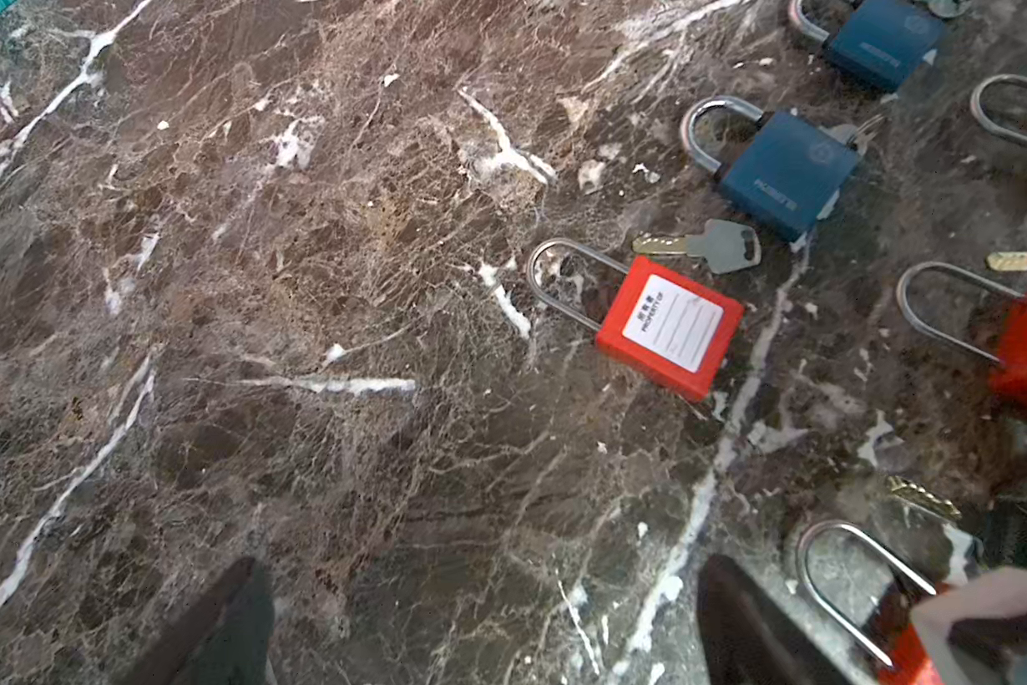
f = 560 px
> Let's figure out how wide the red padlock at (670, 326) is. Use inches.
1.6 inches
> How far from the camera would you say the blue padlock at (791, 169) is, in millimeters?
237 millimeters
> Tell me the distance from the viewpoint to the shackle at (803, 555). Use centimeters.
20.6 centimeters
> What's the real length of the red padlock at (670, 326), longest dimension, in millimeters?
91 millimeters
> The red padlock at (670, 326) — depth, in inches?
8.7 inches
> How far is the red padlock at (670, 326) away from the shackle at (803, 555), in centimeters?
9.0 centimeters
